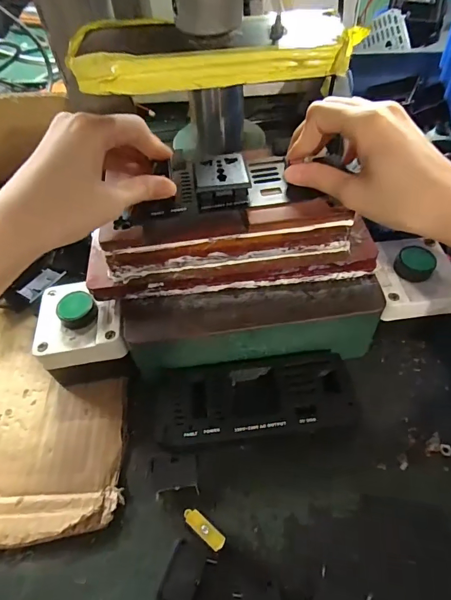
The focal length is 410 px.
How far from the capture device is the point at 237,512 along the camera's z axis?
0.28 m

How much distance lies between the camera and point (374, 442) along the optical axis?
30.0 centimetres

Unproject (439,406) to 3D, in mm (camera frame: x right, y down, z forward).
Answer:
(168, 84, 320)

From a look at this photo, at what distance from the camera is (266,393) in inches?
11.96

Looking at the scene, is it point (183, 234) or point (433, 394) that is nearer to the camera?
point (183, 234)

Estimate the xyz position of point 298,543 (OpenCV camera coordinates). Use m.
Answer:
(0.047, 0.157, 0.262)

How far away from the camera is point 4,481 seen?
0.969 ft

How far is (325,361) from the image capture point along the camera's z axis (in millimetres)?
317

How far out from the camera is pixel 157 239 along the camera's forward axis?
0.28 meters

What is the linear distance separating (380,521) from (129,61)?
319 mm

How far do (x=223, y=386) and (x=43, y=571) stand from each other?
0.17 metres

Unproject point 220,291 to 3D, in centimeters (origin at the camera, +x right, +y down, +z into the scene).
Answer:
(-0.4, -0.7, 31.5)

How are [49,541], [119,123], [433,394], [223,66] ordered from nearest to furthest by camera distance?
[223,66] < [119,123] < [49,541] < [433,394]

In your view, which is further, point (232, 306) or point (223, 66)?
point (232, 306)

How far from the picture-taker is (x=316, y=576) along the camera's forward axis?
249 millimetres

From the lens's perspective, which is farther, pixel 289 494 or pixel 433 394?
pixel 433 394

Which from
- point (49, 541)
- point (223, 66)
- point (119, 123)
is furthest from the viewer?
point (49, 541)

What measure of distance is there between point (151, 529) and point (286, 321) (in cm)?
16.8

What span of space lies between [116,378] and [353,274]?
207 mm

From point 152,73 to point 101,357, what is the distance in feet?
0.65

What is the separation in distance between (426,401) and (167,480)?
0.21m

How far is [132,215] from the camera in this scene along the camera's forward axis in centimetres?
29.2

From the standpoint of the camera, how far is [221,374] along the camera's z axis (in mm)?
314
